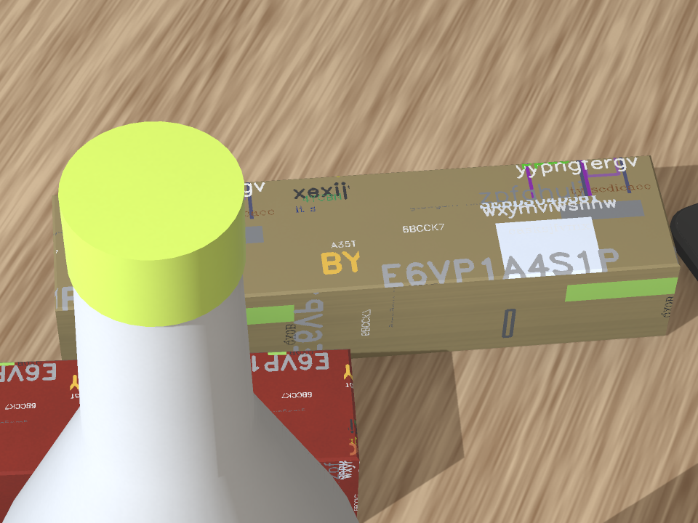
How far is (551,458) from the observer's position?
0.682 m

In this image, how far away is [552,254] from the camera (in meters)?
0.687

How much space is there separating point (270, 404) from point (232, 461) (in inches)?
10.08

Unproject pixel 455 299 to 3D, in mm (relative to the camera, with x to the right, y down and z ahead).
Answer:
(34, 12, 687)

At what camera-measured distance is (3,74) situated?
2.573 feet

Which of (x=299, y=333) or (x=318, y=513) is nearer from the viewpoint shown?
(x=318, y=513)

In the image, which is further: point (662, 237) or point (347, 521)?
point (662, 237)

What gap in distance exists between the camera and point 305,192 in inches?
27.61

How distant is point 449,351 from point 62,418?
13.5 centimetres

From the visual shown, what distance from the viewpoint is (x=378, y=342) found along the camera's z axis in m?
0.699

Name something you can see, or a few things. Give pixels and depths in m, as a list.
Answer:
- box (447, 259): 0.685 m

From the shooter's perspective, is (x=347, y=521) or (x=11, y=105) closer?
(x=347, y=521)

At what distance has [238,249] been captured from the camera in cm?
35.4

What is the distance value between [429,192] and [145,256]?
14.45 inches

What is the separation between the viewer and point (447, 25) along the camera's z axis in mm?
806

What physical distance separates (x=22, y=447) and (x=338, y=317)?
0.367ft

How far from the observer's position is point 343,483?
64.5cm

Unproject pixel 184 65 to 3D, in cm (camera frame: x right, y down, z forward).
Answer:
(-6.0, -7.2, 78.9)
